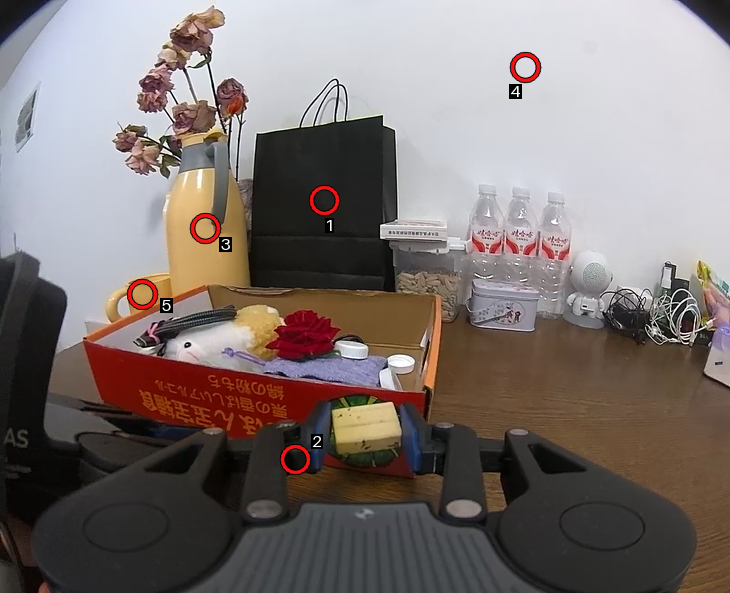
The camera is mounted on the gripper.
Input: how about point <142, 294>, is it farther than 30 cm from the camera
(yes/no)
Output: Yes.
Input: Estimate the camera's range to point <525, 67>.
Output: It's 44.8 cm away.
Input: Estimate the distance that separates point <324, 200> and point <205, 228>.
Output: 20.2 cm
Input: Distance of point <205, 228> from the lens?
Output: I'd estimate 45.3 cm.
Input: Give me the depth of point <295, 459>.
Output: The camera is 9.2 cm from point <295, 459>.
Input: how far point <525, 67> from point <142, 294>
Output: About 81.5 cm.
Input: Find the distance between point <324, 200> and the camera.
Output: Around 53.7 cm.
